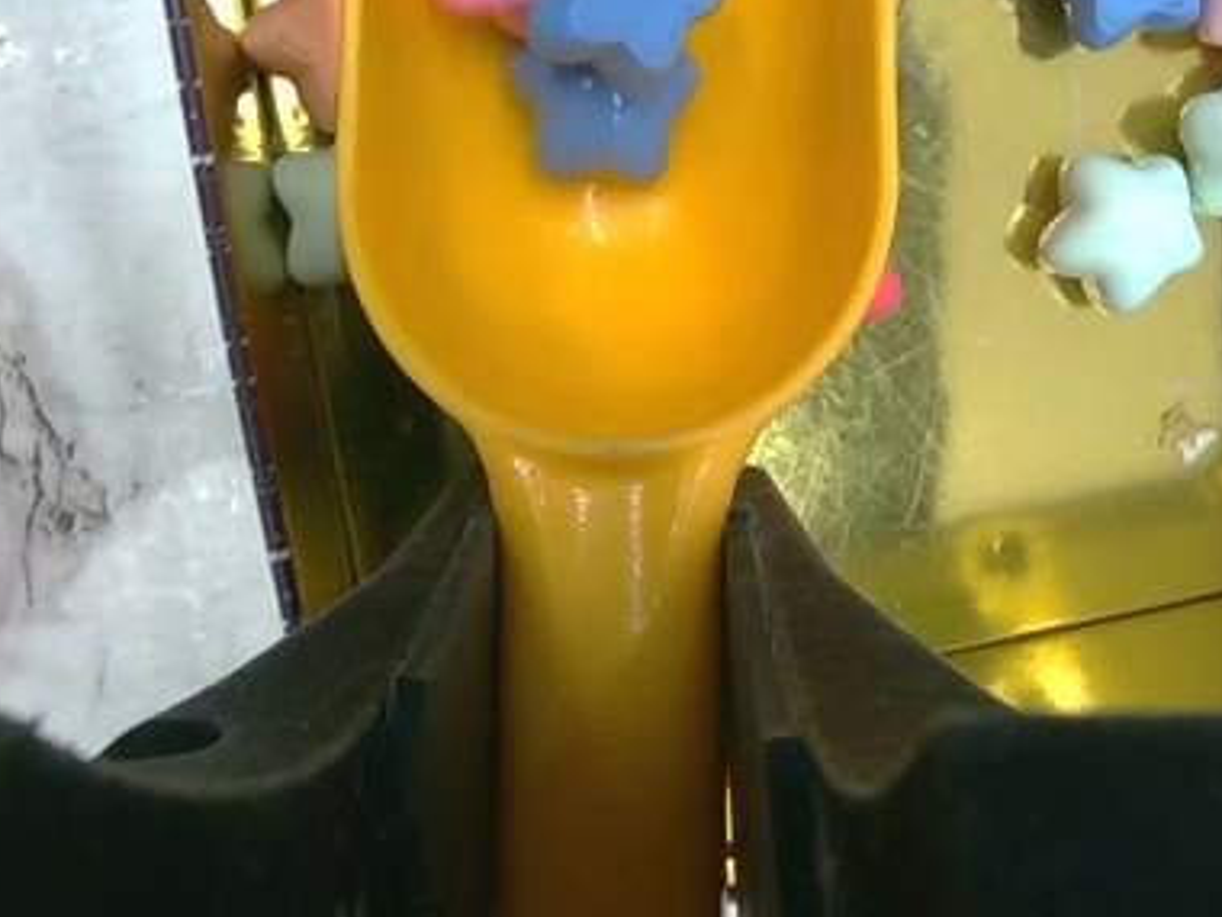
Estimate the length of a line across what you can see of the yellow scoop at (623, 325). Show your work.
Actual size: about 4.8 cm
Edges: (376, 328), (855, 323)
Size in pixels = sqrt((855 - 376)^2 + (328 - 323)^2) = 479 px
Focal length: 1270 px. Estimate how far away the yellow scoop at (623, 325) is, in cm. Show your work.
Depth = focal length * actual size / size in pixels = 1270 * 4.8 / 479 = 12.7 cm
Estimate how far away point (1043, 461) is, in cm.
19.4
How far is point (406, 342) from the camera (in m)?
0.124
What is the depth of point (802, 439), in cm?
18.8
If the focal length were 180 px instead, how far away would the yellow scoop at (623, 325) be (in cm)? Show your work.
Depth = focal length * actual size / size in pixels = 180 * 4.8 / 479 = 1.8 cm
